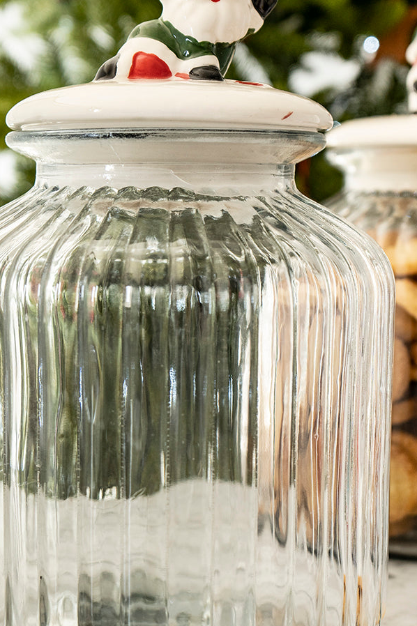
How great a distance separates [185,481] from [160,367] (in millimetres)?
48

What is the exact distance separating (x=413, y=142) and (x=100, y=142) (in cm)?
27

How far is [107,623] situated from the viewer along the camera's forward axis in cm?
41

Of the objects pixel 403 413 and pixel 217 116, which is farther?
pixel 403 413

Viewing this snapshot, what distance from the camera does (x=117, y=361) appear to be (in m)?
0.41

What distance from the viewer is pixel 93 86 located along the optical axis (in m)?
0.41

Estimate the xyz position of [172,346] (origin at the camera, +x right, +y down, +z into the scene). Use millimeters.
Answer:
(-15, 13, 409)

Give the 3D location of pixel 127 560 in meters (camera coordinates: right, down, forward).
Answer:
(-0.03, 0.10, 0.41)

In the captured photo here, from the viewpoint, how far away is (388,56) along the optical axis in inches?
52.1

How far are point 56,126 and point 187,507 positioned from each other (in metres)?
0.17

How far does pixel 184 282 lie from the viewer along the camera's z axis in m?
0.41

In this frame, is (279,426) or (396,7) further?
(396,7)

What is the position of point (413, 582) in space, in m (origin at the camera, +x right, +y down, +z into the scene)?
(0.13, 0.17, 0.62)

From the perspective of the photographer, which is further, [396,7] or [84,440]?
[396,7]

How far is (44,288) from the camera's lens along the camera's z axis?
419 millimetres

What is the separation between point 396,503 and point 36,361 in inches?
11.9

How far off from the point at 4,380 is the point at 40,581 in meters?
0.09

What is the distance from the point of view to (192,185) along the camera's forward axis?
438 millimetres

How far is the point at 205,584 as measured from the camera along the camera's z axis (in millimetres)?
409

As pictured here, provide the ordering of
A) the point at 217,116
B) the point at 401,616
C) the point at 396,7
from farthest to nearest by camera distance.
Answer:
the point at 396,7
the point at 401,616
the point at 217,116

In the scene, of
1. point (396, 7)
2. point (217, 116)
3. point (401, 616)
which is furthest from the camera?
point (396, 7)

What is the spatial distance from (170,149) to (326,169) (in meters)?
0.82

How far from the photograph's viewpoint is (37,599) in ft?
1.38
